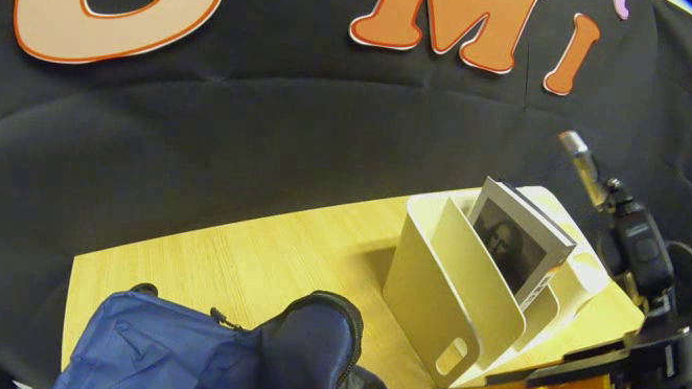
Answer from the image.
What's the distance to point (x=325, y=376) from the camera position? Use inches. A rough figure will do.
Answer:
5 in
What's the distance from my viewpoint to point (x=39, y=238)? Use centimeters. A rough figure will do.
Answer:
42 cm
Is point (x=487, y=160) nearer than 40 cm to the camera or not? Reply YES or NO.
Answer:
NO
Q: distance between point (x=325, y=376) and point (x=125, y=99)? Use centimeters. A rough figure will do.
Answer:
47 cm
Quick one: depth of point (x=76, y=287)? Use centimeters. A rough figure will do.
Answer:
45 cm
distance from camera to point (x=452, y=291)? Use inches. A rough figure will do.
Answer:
15 in
